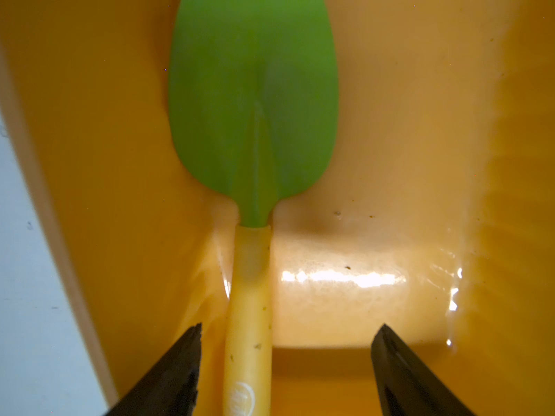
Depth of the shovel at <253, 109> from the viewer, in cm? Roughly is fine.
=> I'd estimate 9 cm.
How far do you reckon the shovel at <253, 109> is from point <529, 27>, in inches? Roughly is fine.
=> Just about 4 in.
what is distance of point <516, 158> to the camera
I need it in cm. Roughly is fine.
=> The camera is 9 cm from point <516, 158>.
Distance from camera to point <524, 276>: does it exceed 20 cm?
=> no
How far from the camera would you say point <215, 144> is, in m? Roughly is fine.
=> Roughly 0.10 m from the viewpoint.
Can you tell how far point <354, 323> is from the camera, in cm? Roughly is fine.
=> 13 cm.
